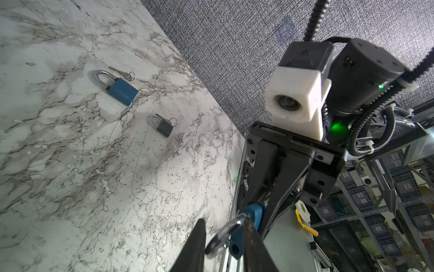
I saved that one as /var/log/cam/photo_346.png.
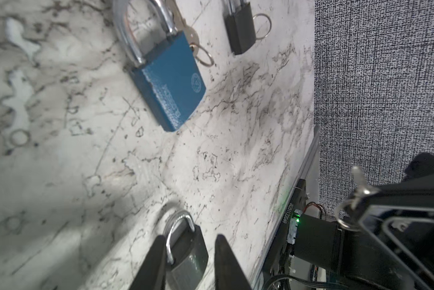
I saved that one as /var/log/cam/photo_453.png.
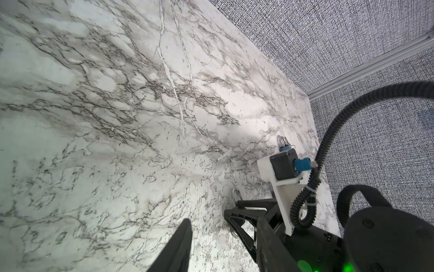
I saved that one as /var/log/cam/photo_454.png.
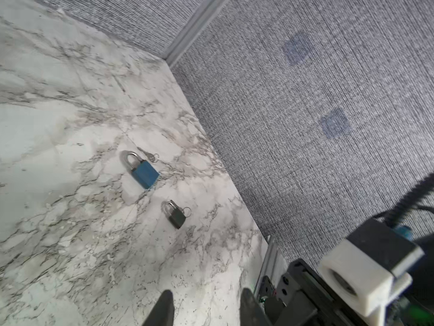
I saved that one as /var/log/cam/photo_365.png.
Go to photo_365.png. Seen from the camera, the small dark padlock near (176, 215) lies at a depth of 396 mm.
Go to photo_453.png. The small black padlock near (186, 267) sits 39 mm from the gripper's fingertips.
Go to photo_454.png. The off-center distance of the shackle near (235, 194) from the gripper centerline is 27 mm right.
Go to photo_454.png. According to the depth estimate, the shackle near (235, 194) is 297 mm from the camera.
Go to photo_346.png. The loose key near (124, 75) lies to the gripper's left.
